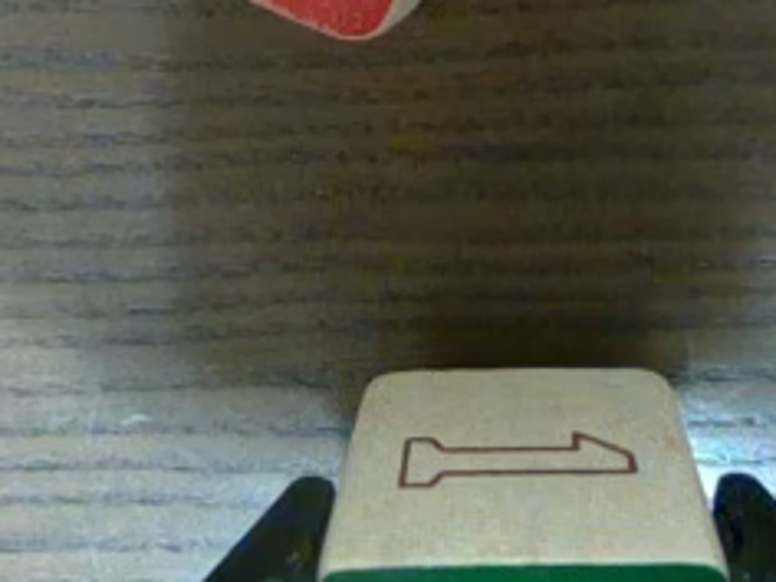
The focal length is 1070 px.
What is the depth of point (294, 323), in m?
0.110
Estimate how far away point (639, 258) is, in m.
0.109
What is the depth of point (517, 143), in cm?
10.6
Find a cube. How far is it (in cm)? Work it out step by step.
Pixel: (521, 554)
Edges: (323, 562), (721, 562)
Span in pixels = 721 - 323 = 398 px
True span ~ 2.9 cm
Distance from the camera = focal length * true span / span in pixels = 1070 * 2.9 / 398 = 7.8 cm
